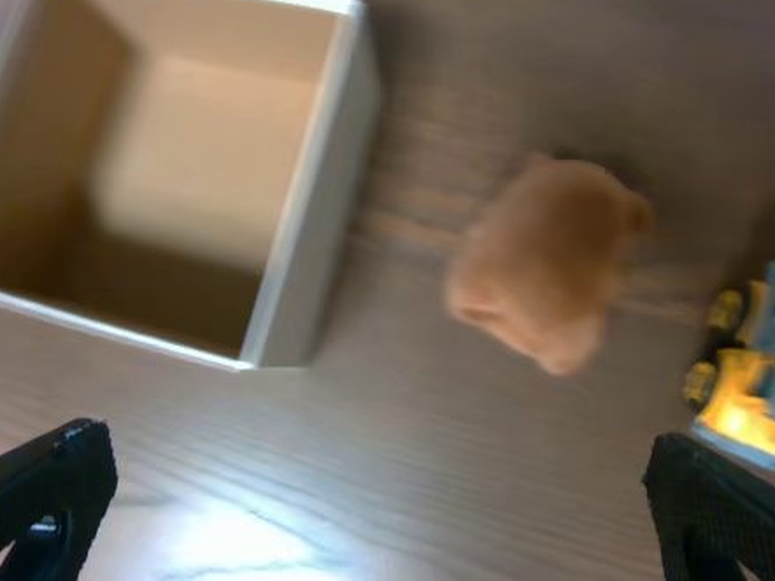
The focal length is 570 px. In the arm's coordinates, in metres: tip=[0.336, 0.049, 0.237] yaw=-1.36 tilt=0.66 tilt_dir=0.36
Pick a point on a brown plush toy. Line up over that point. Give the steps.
Brown plush toy: at (539, 267)
Going straight down, the gripper lands at: (426, 416)
Offset right in the picture ≈ 0.057 m
Offset up in the picture ≈ 0.071 m
Picture right, in the arm's axes = (cos(yaw), sin(yaw)) = (cos(-1.36), sin(-1.36)) = (0.209, -0.978)
Picture up, in the arm's axes = (-sin(yaw), cos(yaw)) = (0.978, 0.209)
Move = offset right × picture right + offset up × picture up = 0.057 × (0.209, -0.978) + 0.071 × (0.978, 0.209) = (0.081, -0.041) m
Goal = tip + move = (0.336, 0.049) + (0.081, -0.041) = (0.417, 0.008) m
Distance to move = √(0.081² + (-0.041)²) = 0.091 m
Already lined up (within 0.02 m)? 0.091 ≥ 0.02, so no
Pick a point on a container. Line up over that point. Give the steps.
Container: at (137, 213)
Going straight down, the gripper lands at: (426, 416)
Offset right in the picture ≈ -0.189 m
Offset up in the picture ≈ 0.128 m
Picture right, in the arm's axes = (cos(yaw), sin(yaw)) = (cos(-1.36), sin(-1.36)) = (0.209, -0.978)
Picture up, in the arm's axes = (-sin(yaw), cos(yaw)) = (0.978, 0.209)
Move = offset right × picture right + offset up × picture up = -0.189 × (0.209, -0.978) + 0.128 × (0.978, 0.209) = (0.086, 0.212) m
Goal = tip + move = (0.336, 0.049) + (0.086, 0.212) = (0.422, 0.261) m
Distance to move = √(0.086² + 0.212²) = 0.229 m
Already lined up (within 0.02 m)? 0.229 ≥ 0.02, so no
